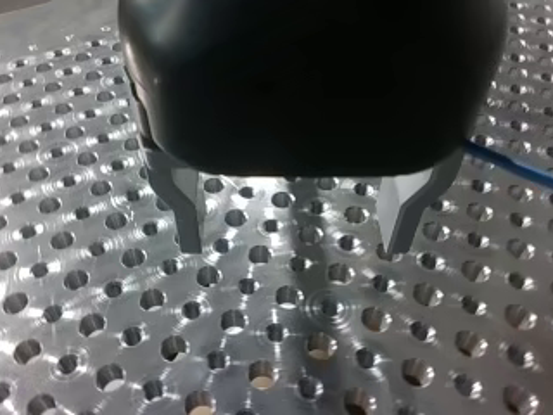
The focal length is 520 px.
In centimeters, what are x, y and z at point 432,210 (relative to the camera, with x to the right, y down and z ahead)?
(5.8, 0.1, 19.9)

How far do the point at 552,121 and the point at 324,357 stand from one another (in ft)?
0.495

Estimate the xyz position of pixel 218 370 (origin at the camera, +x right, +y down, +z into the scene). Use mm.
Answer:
(-17, 49, 154)

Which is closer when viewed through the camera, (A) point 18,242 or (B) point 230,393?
(B) point 230,393

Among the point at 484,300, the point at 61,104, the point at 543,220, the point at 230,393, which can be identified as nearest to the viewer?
the point at 230,393

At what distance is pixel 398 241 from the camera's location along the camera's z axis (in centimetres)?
15.7

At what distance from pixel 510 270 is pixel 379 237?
4.4 centimetres

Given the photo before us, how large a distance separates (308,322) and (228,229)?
4.8 centimetres

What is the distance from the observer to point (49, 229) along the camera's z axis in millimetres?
192

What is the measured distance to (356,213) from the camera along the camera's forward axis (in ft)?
0.651

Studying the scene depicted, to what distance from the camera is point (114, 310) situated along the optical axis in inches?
6.61

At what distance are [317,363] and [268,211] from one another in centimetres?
6.4

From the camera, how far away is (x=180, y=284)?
175 millimetres

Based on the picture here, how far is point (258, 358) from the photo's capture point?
0.157 meters

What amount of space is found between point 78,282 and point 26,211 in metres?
0.042

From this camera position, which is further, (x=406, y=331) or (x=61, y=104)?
(x=61, y=104)

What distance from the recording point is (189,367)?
15.4cm

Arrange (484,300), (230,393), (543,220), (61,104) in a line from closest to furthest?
(230,393)
(484,300)
(543,220)
(61,104)

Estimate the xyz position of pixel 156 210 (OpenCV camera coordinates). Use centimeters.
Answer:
(-4.6, 0.1, 19.8)

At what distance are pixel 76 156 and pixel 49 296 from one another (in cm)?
7.1

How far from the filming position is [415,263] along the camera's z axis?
7.14 inches

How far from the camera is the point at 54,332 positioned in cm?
16.2

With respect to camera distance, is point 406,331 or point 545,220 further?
point 545,220
